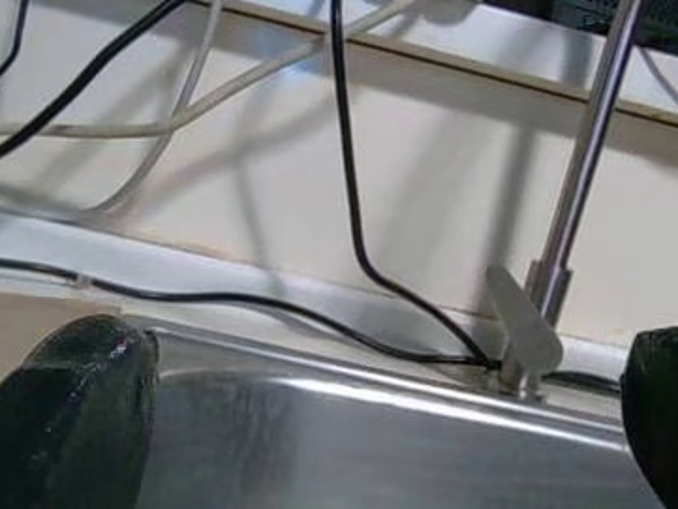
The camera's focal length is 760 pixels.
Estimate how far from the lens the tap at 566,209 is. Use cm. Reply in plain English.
Looks like 47.0cm.
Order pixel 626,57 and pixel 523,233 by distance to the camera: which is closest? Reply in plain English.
The nearer one is pixel 626,57.
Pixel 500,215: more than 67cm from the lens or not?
no
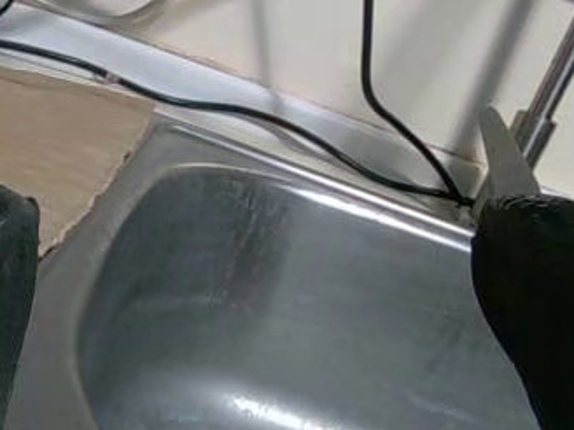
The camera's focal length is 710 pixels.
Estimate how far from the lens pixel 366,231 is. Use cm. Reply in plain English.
Looks like 47.3cm.
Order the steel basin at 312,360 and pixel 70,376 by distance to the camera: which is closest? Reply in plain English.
The nearer one is pixel 70,376.
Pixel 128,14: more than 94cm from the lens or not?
no
